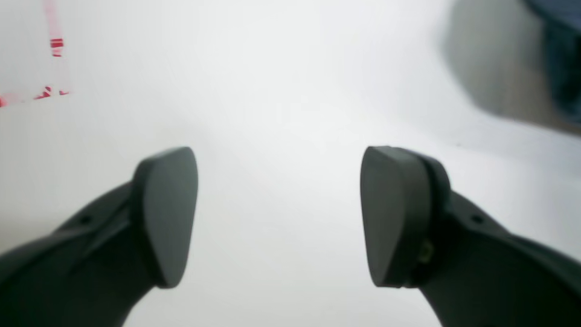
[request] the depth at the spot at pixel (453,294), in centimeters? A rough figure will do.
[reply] The spot at pixel (453,294) sits about 7 centimeters away.
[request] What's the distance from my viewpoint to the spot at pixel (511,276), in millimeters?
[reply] 61 millimeters from the camera.
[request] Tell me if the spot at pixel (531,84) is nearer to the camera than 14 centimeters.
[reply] no
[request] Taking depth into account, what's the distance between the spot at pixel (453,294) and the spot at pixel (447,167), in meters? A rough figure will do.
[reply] Estimated: 0.17 meters.
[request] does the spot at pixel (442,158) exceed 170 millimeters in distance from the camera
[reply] yes
